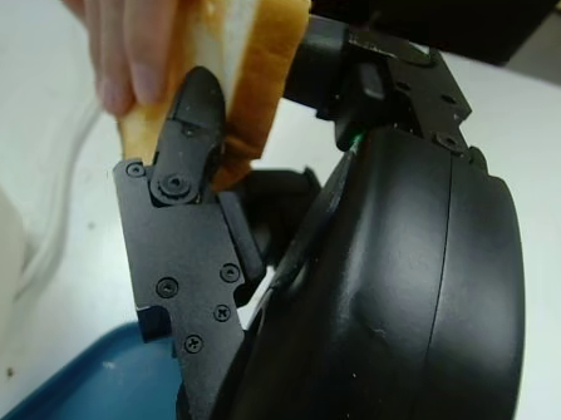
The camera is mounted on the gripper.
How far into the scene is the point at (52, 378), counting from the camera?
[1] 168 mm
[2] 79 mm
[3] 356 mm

1

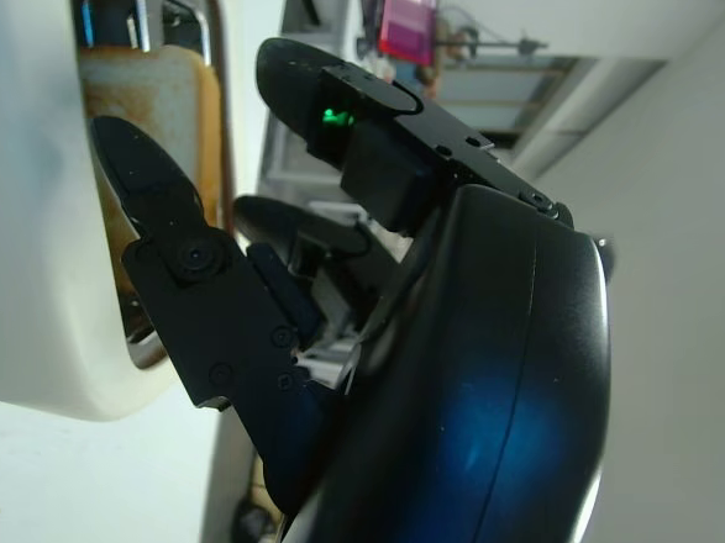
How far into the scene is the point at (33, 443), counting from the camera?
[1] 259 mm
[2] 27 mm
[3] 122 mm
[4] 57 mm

1

